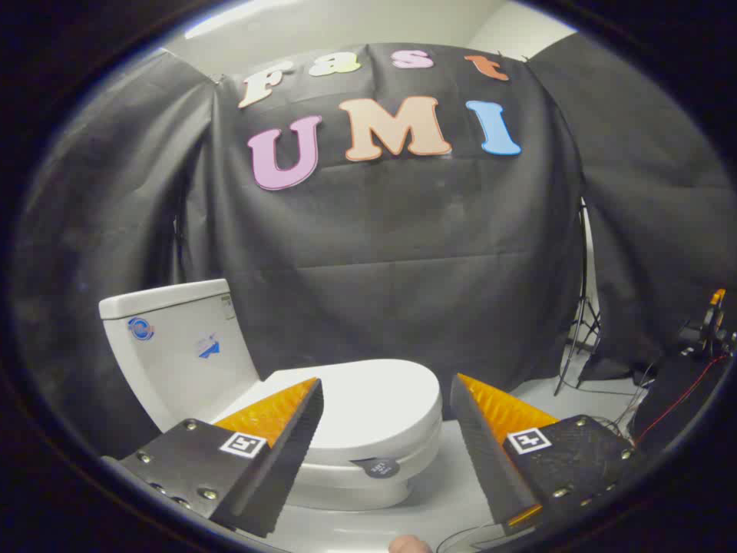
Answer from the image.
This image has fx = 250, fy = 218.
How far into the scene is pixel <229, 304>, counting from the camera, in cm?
59 cm
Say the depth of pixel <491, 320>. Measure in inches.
31 in
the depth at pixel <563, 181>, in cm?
72 cm
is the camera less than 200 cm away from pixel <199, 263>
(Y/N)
Y
